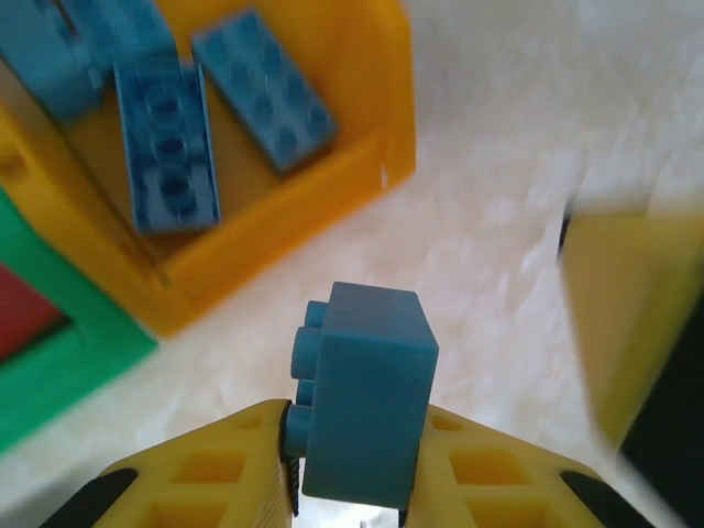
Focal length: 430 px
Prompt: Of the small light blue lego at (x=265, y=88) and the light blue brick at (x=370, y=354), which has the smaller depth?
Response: The light blue brick sits closer.

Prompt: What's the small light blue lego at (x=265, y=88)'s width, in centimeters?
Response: 3.2 centimeters

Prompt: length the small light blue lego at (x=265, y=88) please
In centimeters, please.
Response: Estimated 6.4 centimeters.

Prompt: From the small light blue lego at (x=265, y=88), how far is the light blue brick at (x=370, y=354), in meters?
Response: I get 0.141 meters.

